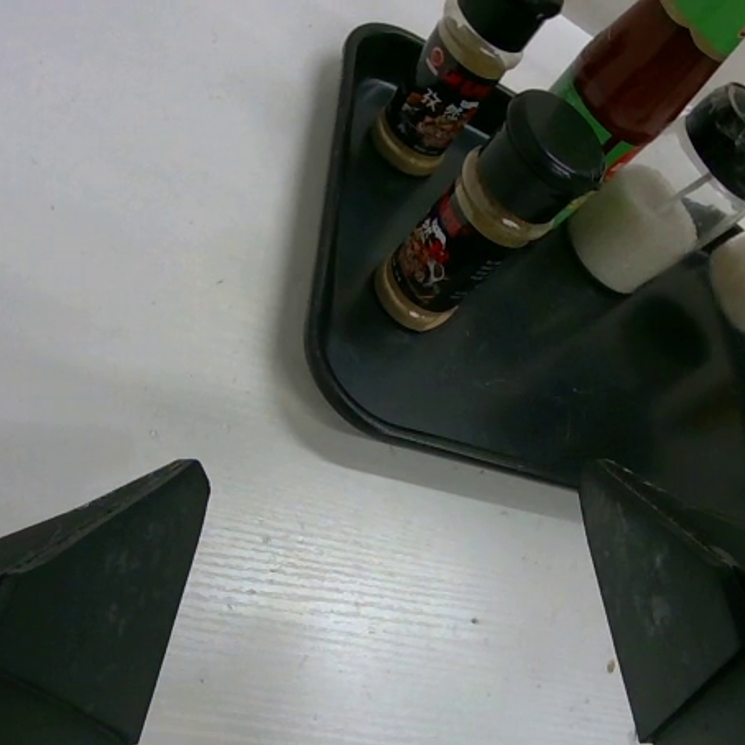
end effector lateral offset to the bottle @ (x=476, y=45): 3.2 centimeters right
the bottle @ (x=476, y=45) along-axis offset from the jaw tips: 20.5 centimeters
